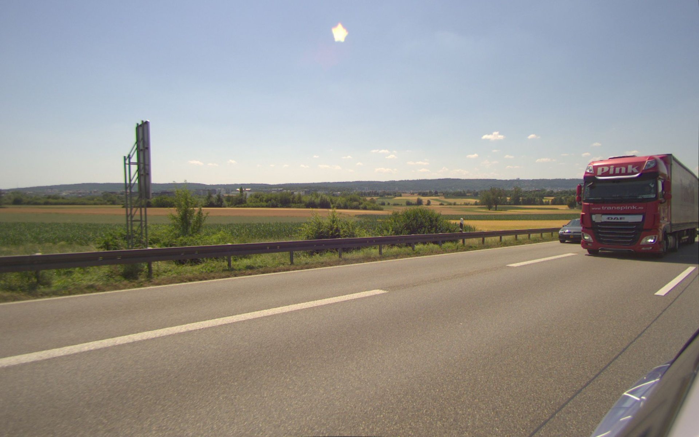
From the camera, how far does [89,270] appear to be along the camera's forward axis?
805cm

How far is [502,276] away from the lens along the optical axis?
8.86 metres

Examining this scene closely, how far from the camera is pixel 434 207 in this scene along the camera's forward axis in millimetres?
21851

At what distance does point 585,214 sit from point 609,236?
1159 millimetres

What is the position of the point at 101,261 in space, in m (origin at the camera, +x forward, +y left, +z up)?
(7.69, 5.17, -0.97)

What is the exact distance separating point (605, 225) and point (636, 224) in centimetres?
97

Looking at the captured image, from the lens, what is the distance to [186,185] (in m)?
13.4

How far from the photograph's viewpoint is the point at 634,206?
13322 millimetres

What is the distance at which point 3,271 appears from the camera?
676 cm

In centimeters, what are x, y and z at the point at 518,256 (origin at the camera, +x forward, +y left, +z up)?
(1333, -640, -151)

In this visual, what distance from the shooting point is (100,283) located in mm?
7513

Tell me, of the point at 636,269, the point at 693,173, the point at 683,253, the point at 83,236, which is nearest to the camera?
the point at 636,269

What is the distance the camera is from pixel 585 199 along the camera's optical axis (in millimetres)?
14816

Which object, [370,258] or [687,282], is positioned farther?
[370,258]

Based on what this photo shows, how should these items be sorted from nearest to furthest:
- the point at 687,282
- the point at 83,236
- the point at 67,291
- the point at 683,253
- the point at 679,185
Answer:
the point at 67,291
the point at 687,282
the point at 683,253
the point at 679,185
the point at 83,236

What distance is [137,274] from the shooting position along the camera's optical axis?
8299 millimetres

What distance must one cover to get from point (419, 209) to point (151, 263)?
50.7 ft

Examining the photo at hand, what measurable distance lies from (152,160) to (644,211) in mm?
16496

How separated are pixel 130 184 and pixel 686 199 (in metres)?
23.2

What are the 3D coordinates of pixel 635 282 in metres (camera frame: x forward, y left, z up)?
(8.10, -6.51, -1.46)

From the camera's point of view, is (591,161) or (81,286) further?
(591,161)

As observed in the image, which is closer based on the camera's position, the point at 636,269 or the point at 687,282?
the point at 687,282

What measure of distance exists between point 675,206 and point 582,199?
11.6 feet
